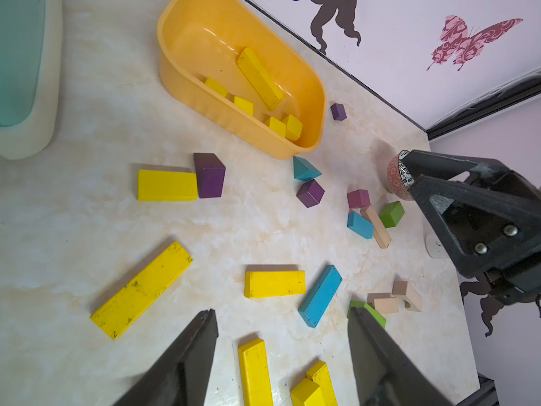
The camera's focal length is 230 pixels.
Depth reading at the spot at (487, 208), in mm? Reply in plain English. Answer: Estimated at 149mm.
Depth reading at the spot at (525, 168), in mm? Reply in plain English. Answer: Estimated at 617mm.
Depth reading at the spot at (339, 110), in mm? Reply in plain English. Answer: Estimated at 482mm.
